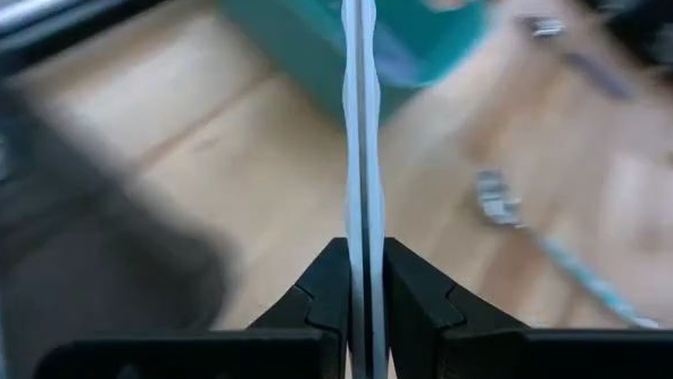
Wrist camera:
Estimate how far from the lens the light blue spoon at (357, 120) is. Round it.
0.09 meters

Estimate how far from the lens pixel (21, 336) is. Round it.
0.17 meters

Estimate how far from the lens pixel (83, 296) is. Round it.
0.19 meters

Estimate how far from the lens pixel (397, 36) is. Round it.
0.34 meters

Estimate how far from the lens pixel (432, 106) is. Round it.
0.34 meters

Estimate how far from the lens pixel (151, 93) is. Round it.
0.25 meters

What's the distance to pixel (447, 224) from the camera position? Round it.
0.29 meters

What's the camera depth reading for pixel (599, 209)? Round it.
0.36 meters

